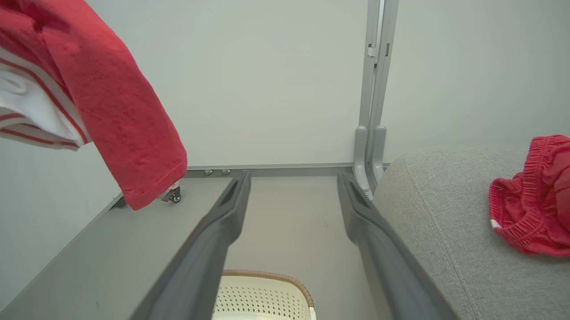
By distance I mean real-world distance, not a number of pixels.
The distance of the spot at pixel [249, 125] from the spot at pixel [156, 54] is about thirty-nine centimetres.
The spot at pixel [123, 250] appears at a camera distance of seventy-three centimetres.
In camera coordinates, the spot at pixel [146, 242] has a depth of seventy-five centimetres.
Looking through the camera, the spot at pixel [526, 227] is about twenty-one centimetres away.
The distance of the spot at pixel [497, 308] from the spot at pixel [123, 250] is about ninety-four centimetres.
